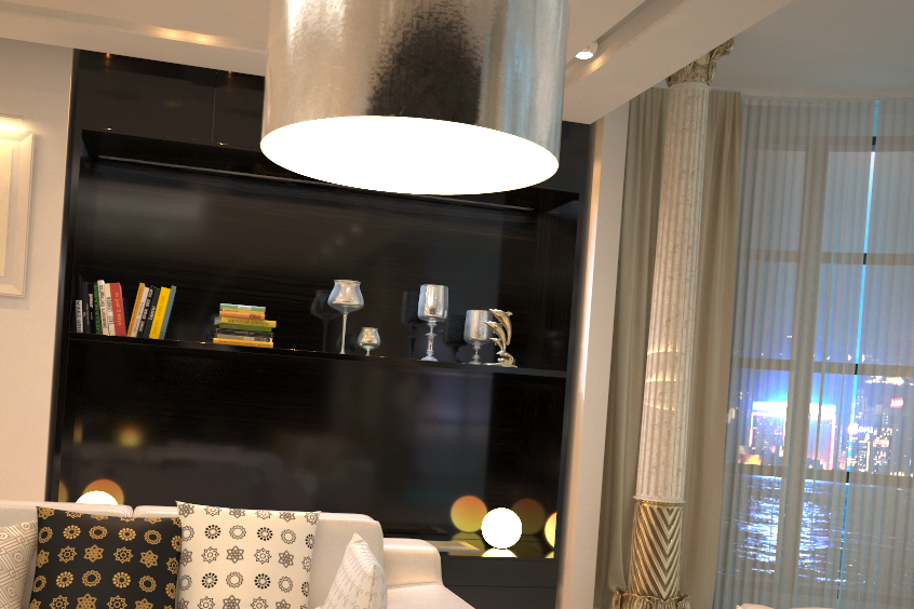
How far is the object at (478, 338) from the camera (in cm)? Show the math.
Endpoints: (477, 309), (477, 364)
Real span: about 29.7 cm
Span in pixels = 364 - 309 = 55 px
Focal length: about 960 px
Distance = focal length * real span / span in pixels = 960 * 29.7 / 55 = 518.4 cm
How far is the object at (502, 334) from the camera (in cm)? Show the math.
Endpoints: (499, 309), (502, 366)
Real span: about 29.5 cm
Span in pixels = sqrt((502 - 499)^2 + (366 - 309)^2) = 57 px
Distance = focal length * real span / span in pixels = 960 * 29.5 / 57 = 496.8 cm
